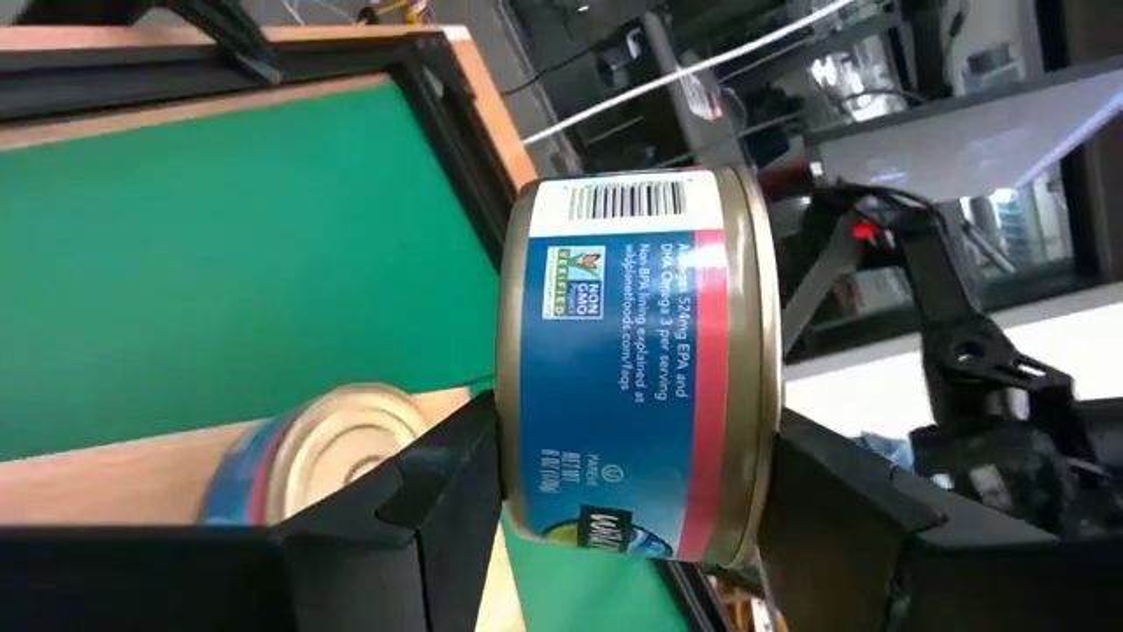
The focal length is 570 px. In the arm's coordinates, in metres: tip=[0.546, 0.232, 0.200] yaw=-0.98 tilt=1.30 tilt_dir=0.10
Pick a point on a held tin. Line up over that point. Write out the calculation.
Held tin: pixel (636, 360)
Where the gripper would land: (90, 564)
Error right in the image ≈ -0.022 m (measured in the arm's xy plane; from this camera angle, the point appears right of the landing spot)
Error up in the image ≈ -0.004 m
Image right, in the arm's axes = (cos(yaw), sin(yaw)) = (cos(-0.98), sin(-0.98)) = (0.557, -0.830)
Image up, in the arm's axes = (-sin(yaw), cos(yaw)) = (0.830, 0.557)
Move = error right × image right + error up × image up = -0.022 × (0.557, -0.830) + (-0.004) × (0.830, 0.557) = (-0.016, 0.016) m
Target = tip + move = (0.546, 0.232) + (-0.016, 0.016) = (0.530, 0.248) m
Length of the move = √((-0.016)² + 0.016²) = 0.023 m
Already lined up (within 0.02 m)? 0.023 ≥ 0.02, so no
